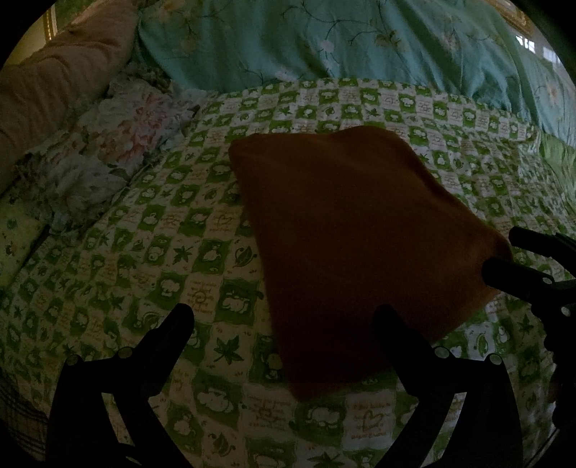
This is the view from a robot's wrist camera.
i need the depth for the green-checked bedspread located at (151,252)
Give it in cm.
25.0 cm
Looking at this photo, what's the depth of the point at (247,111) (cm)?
38.6 cm
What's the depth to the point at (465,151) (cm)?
29.1 cm
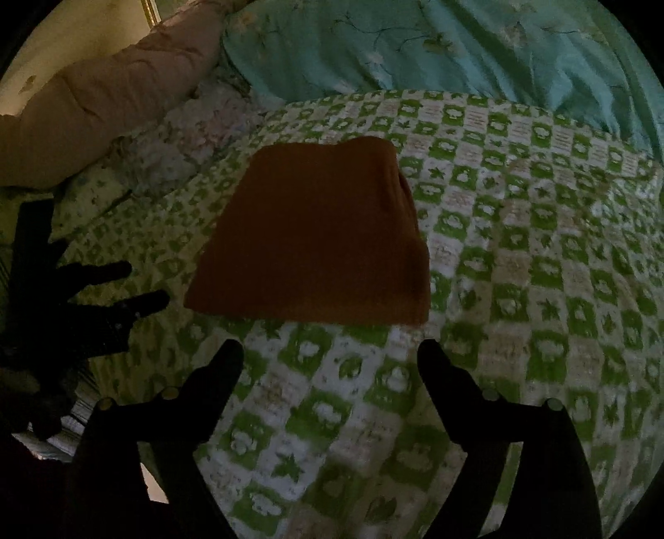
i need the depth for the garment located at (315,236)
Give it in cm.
24.6 cm
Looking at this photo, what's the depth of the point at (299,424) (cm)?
17.6 cm
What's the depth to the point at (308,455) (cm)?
15.8 cm
